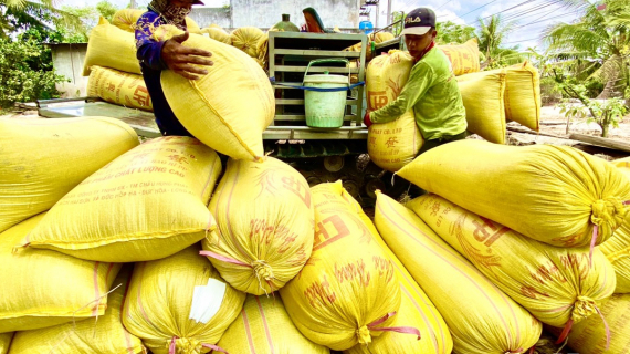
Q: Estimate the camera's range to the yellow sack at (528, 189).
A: ~1.51 metres
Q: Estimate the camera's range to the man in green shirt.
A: ~2.32 metres
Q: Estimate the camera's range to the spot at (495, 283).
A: ~1.66 metres
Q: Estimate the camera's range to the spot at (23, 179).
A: ~1.49 metres
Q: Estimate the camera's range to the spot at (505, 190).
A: ~1.59 metres
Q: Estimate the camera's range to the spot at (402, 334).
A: ~1.51 metres
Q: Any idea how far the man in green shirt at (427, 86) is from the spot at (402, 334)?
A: ~1.43 metres
